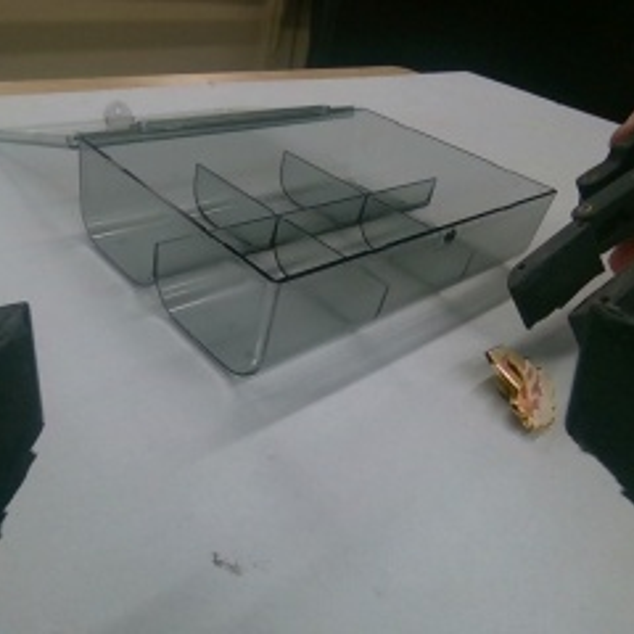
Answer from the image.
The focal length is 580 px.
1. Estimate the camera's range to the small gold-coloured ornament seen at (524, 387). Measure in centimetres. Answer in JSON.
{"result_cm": 20.3}
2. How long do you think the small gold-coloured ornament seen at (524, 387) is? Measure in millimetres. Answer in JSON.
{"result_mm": 32}
